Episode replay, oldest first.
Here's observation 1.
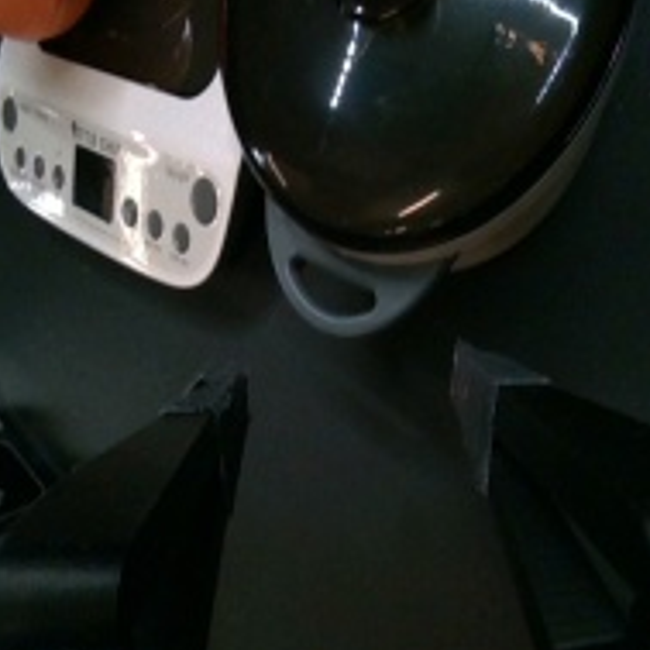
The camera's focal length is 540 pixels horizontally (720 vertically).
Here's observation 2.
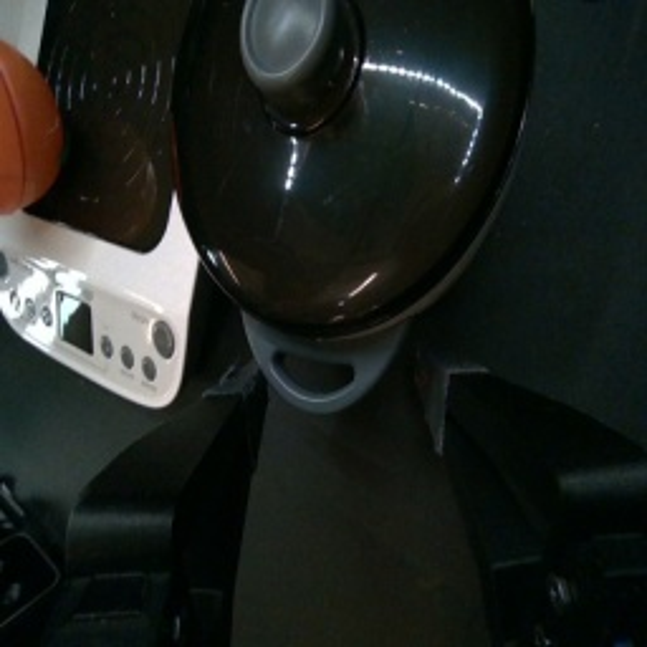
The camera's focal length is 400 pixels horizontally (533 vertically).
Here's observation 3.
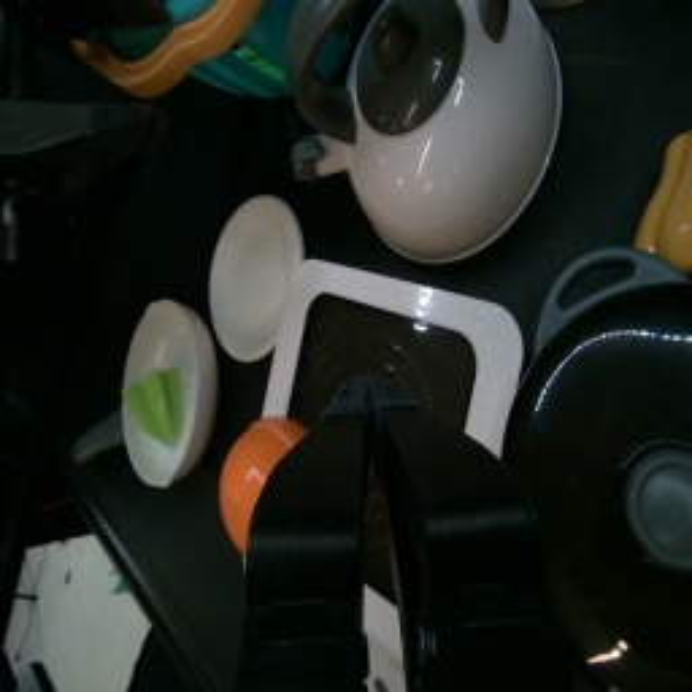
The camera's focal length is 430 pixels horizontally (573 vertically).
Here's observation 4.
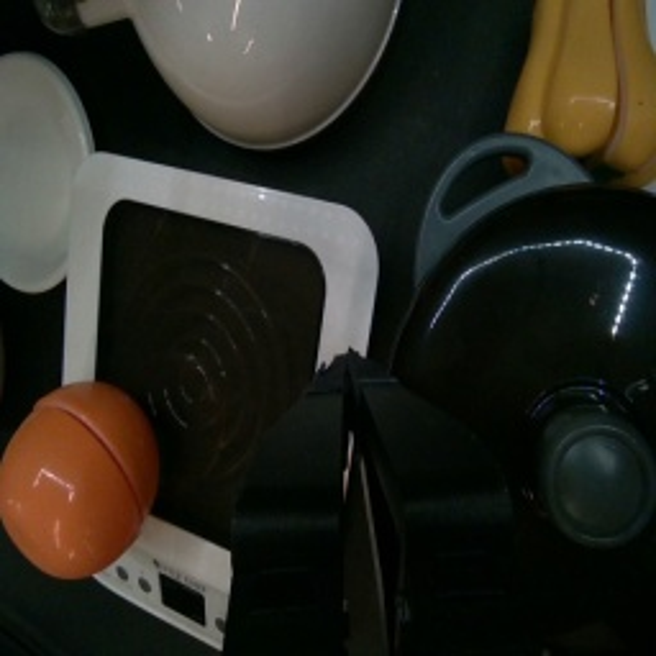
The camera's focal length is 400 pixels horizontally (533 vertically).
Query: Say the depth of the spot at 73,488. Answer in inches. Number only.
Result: 6.3
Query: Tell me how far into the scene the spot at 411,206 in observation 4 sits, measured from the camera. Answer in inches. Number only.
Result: 6.9
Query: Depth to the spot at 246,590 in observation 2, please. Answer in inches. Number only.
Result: 7.3
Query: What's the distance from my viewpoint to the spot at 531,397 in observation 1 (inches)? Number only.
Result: 4.3
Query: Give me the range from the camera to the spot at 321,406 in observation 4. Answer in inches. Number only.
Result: 4.1
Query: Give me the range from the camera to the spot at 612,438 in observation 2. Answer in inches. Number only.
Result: 3.1
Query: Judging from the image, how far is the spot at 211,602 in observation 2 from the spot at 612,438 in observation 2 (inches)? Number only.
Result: 3.7
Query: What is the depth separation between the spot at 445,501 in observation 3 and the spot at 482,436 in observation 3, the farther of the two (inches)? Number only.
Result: 5.8
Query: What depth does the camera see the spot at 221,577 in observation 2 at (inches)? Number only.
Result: 4.0
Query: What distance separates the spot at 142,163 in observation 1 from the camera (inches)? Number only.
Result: 8.9
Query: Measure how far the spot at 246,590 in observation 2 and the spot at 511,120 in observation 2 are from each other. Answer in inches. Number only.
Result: 7.0
